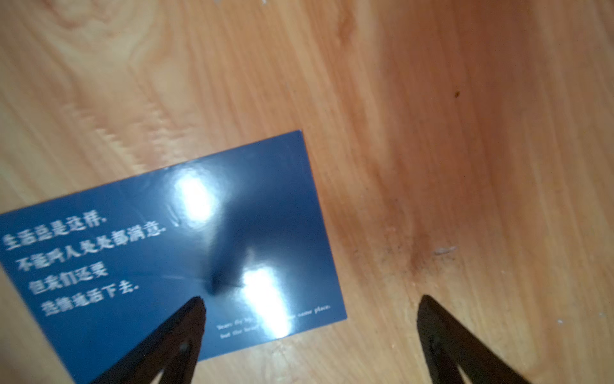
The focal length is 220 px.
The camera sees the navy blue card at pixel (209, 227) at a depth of 9.6 cm.
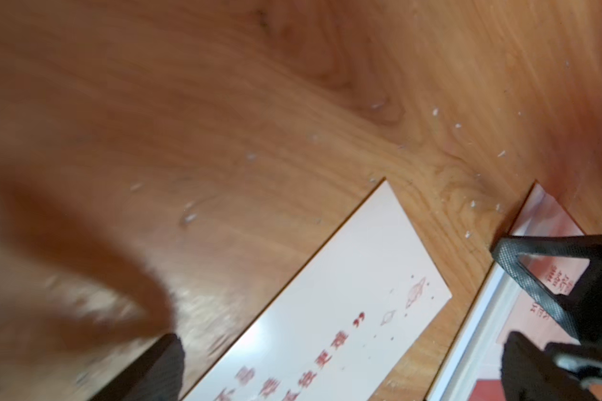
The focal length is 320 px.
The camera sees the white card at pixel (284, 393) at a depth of 13.4 cm.
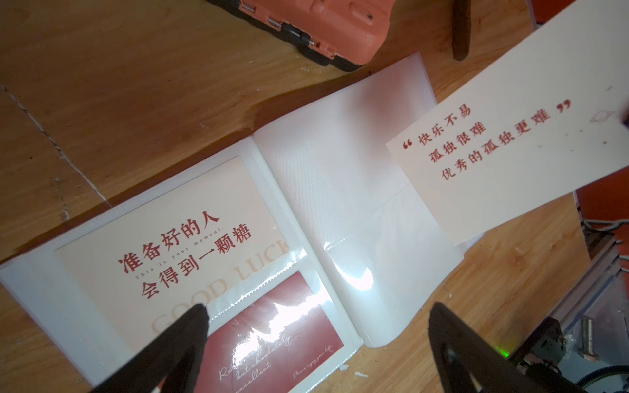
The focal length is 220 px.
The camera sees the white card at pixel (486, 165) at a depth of 15.8 cm.
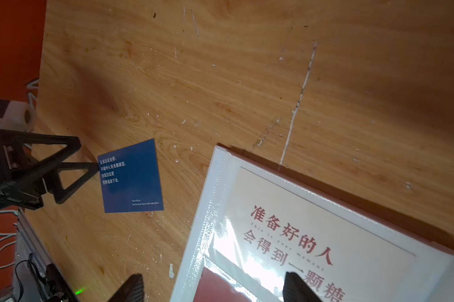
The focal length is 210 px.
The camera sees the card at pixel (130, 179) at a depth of 32.6 cm.
